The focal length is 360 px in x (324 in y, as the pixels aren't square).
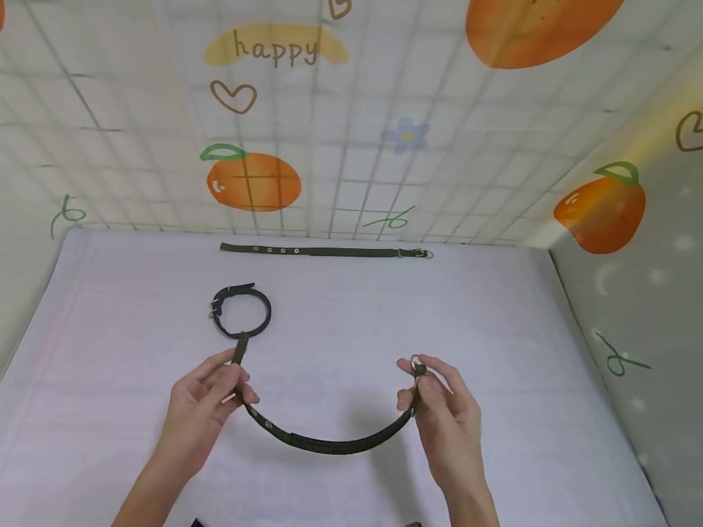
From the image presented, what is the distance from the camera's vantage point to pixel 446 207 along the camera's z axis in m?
0.688

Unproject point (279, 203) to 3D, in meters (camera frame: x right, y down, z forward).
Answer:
(-0.134, -0.123, 0.664)

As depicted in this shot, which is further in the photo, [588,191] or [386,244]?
[386,244]

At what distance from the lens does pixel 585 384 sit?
65.4 cm

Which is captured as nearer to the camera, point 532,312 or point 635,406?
point 635,406

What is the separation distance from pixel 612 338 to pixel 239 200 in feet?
2.233

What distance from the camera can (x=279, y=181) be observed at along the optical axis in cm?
60.4

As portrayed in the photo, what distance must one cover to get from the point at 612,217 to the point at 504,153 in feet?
0.788

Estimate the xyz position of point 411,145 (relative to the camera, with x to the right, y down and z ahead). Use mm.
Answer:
(85, -190, 532)

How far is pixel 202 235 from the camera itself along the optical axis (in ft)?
2.444

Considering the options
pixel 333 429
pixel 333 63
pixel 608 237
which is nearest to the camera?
pixel 333 63

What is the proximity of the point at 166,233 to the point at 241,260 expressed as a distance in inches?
7.33

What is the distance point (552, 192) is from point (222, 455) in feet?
2.350

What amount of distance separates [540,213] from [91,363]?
0.843 metres

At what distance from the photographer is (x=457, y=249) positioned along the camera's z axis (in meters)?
0.795

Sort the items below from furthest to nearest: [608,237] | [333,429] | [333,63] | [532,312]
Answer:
[532,312] > [608,237] > [333,429] > [333,63]

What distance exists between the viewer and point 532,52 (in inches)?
16.37

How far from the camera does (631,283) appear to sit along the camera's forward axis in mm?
589

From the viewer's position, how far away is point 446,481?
15.40 inches

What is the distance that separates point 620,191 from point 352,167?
43.4 centimetres

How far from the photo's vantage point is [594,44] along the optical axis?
416mm

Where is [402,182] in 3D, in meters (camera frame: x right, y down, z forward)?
(0.084, -0.151, 0.613)
